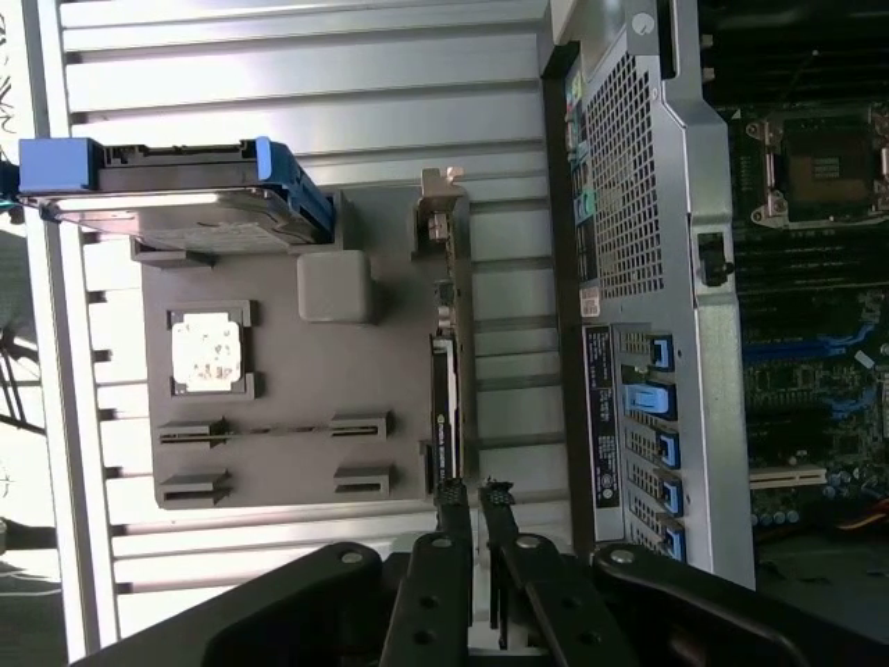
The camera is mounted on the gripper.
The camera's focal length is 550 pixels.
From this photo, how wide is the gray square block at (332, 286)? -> approx. 30 mm
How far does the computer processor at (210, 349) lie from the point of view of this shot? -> approx. 348 mm
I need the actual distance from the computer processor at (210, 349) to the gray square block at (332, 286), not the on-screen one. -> approx. 164 mm
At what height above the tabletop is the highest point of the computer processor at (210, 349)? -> approx. 23 mm
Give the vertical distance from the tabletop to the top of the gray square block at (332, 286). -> approx. 147 mm
